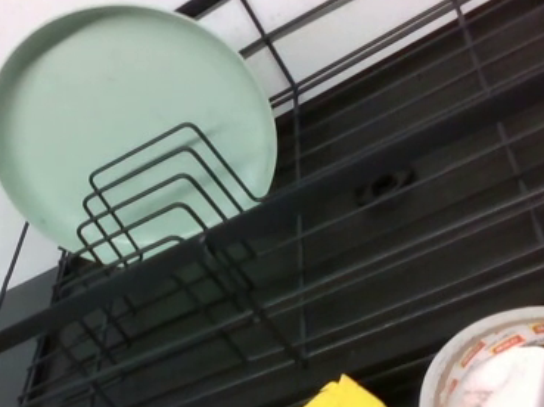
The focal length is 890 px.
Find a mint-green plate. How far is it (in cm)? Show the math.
Position in the image: (105, 78)
Opposite edges: (3, 185), (246, 68)
Size in pixels = sqrt((246 - 3)^2 + (185 - 68)^2) = 270 px
Physical size: about 17.8 cm
Distance from the camera = focal length * physical size / size in pixels = 890 * 17.8 / 270 = 58.7 cm
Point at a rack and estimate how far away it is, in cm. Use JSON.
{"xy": [445, 195], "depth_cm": 53.1}
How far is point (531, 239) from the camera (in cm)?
46.7
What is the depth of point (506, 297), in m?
0.446
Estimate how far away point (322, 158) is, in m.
0.627
